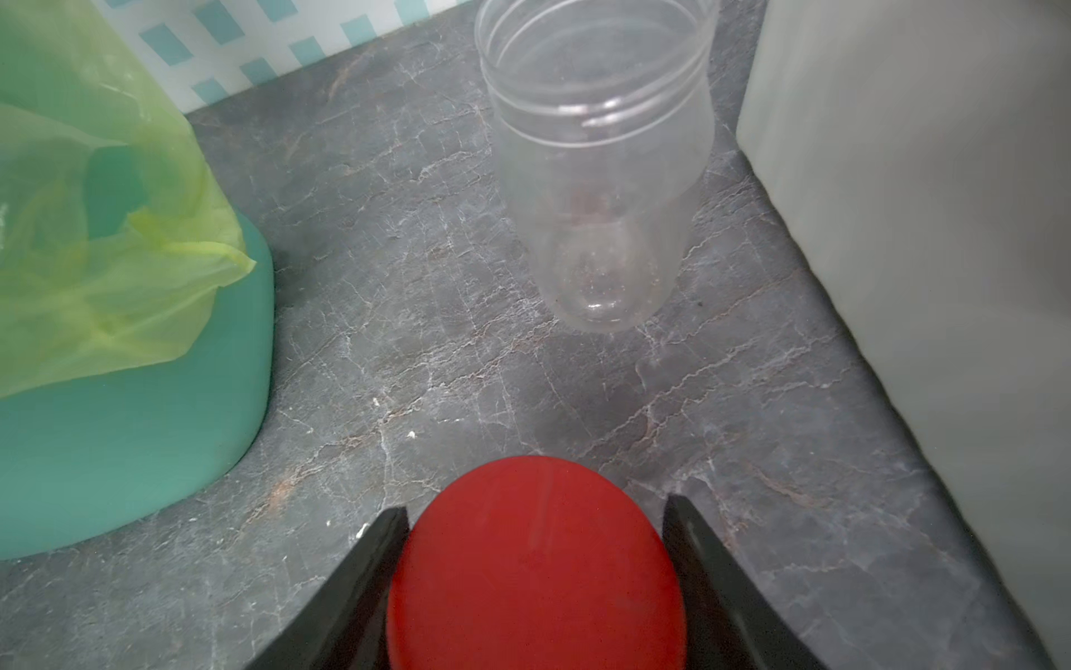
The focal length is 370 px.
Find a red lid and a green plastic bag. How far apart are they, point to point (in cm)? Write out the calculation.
Red lid: pixel (522, 512), depth ≈ 8.5 cm
Green plastic bag: pixel (106, 296), depth ≈ 13.4 cm
Gap in the image plane ≈ 15.8 cm
Depth gap = 13.4 - 8.5 = 4.9 cm
Straight-line distance = √(gap in the image plane² + depth gap²) = √(15.8² + 4.9²) = 16.5 cm
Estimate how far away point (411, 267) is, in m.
0.242
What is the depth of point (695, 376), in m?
0.177
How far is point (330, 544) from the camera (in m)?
0.186
